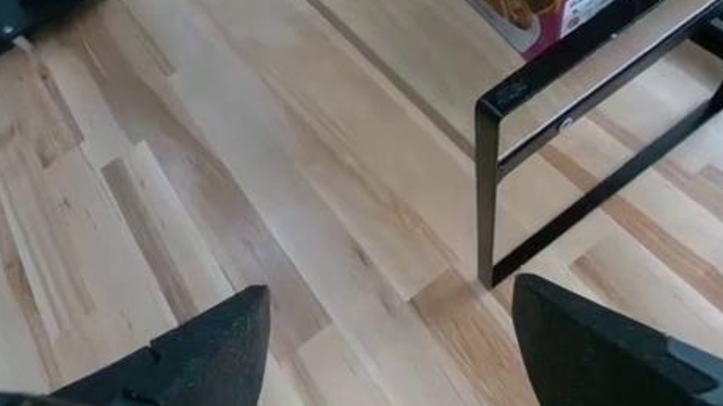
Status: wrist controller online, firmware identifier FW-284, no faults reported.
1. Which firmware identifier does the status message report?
FW-284
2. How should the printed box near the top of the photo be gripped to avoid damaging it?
Gently, without crushing its sides
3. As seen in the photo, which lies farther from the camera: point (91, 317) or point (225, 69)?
Point (225, 69).
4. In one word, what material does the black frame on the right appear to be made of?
Metal
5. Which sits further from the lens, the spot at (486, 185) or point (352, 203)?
Point (352, 203).
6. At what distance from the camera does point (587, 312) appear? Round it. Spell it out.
Eight centimetres.
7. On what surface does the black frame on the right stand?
On the floor
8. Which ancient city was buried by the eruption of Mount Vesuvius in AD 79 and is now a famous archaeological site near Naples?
Pompeii
